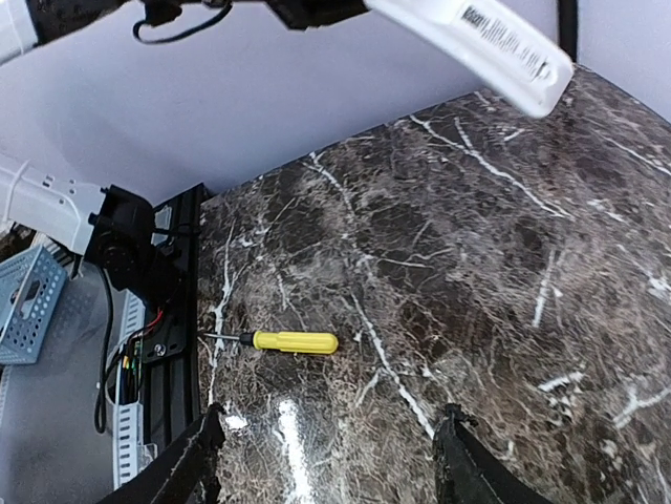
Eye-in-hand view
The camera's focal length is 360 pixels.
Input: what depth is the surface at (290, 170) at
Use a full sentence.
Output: The surface at (290, 170) has a depth from the camera of 0.513 m.
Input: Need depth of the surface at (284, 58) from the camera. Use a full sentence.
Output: The estimated depth of the surface at (284, 58) from the camera is 0.450 m.
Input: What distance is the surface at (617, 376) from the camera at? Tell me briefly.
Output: The depth at the surface at (617, 376) is 0.212 m.
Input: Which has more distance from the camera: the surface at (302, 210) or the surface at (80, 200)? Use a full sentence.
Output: Of the surface at (80, 200) and the surface at (302, 210), the more distant from the viewpoint is the surface at (302, 210).
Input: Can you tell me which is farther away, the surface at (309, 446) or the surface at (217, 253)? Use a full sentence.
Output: Given the surface at (309, 446) and the surface at (217, 253), the farther one from the lens is the surface at (217, 253).
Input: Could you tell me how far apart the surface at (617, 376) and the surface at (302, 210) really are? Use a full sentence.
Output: The surface at (617, 376) and the surface at (302, 210) sit about 0.387 m from each other.
